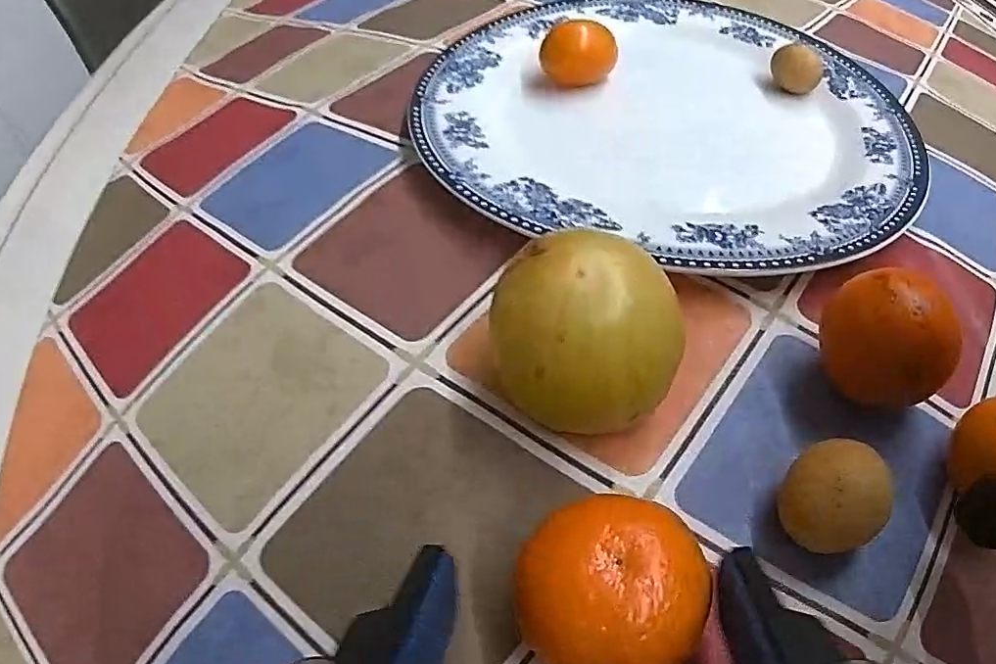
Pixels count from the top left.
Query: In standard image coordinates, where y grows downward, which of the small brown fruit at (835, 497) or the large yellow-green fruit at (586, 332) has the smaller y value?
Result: the large yellow-green fruit
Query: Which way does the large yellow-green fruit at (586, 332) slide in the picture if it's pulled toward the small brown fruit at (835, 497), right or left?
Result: right
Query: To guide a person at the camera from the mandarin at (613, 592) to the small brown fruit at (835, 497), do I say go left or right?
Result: right
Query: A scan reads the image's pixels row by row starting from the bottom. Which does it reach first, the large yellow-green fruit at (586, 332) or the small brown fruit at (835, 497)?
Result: the small brown fruit
